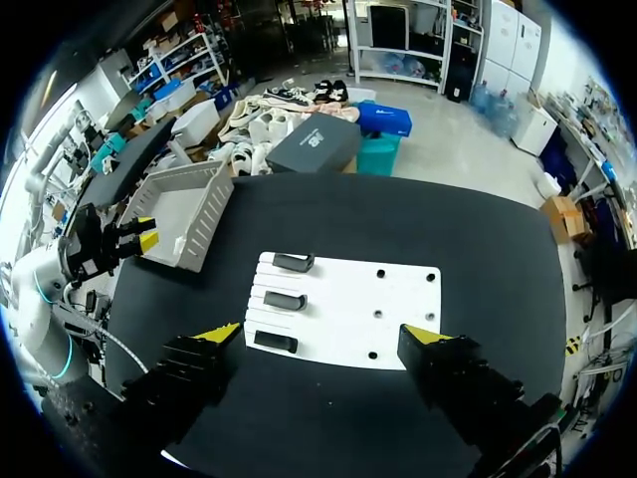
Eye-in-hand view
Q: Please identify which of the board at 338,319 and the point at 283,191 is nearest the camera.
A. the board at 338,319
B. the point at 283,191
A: A
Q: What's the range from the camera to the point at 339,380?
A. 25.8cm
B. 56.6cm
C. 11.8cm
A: A
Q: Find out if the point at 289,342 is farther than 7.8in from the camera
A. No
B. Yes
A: B
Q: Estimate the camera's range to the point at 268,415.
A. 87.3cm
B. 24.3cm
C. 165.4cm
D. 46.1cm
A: B
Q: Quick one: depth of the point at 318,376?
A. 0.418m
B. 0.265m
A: B
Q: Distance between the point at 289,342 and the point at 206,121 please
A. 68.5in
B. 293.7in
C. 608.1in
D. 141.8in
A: A
